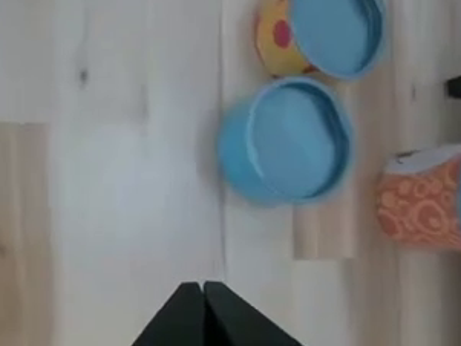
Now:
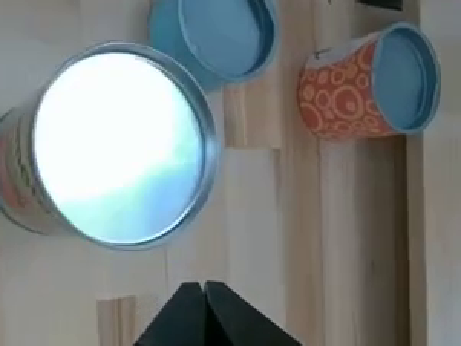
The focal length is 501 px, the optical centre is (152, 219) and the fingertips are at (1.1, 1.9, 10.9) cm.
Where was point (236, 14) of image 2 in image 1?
[309, 134]
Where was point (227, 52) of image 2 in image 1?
[297, 174]
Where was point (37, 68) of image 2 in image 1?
[104, 190]
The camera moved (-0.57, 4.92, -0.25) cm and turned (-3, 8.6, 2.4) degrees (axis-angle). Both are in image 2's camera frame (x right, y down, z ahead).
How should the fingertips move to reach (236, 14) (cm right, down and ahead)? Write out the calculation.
Match in image 1: (309, 134)
Lens distortion: small
With the camera's turn undone = (309, 134) rotated by (3, -8.6, -2.4) degrees = (227, 105)
Parallax in y = 105 - 14 = 91 px
Pixels from centre = 105 - 219 = -114 px
Depth = (focal length * move down - pixels from centre * move ahead) / parallax = (501 * 4.92 - (-114) * (-0.25)) / 91 = (2464.92 - 28.5) / 91 = 2436.42 / 91 = 26.8 cm
Right of the camera = (x - centre x) * depth / focal length = (236 - 152) * 26.8 / 501 = 4.5 cm
Down from the camera = (y - centre y) * depth / focal length = (14 - 219) * 26.8 / 501 = -11.0 cm
From the fingertips = (right, down, depth) - fingertips = (4.5, -11.0, 26.8) - (1.1, 1.9, 10.9) = (3.4, -12.9, 15.9) cm
Between the fingers? no
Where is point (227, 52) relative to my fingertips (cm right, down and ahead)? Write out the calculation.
Match in image 1: (297, 174)
Lens distortion: small
With the camera's turn undone = (297, 174) rotated by (3, -8.6, -2.4) degrees = (216, 145)
Parallax in y = 145 - 52 = 93 px
Pixels from centre = 145 - 219 = -74 px
Depth = (focal length * move down - pixels from centre * move ahead) / parallax = (501 * 4.92 - (-74) * (-0.25)) / 93 = (2464.92 - 18.5) / 93 = 2446.42 / 93 = 26.3 cm
Right of the camera = (x - centre x) * depth / focal length = (227 - 152) * 26.3 / 501 = 3.9 cm
Down from the camera = (y - centre y) * depth / focal length = (52 - 219) * 26.3 / 501 = -8.8 cm
From the fingertips = (right, down, depth) - fingertips = (3.9, -8.8, 26.3) - (1.1, 1.9, 10.9) = (2.8, -10.7, 15.4) cm
Between the fingers? no
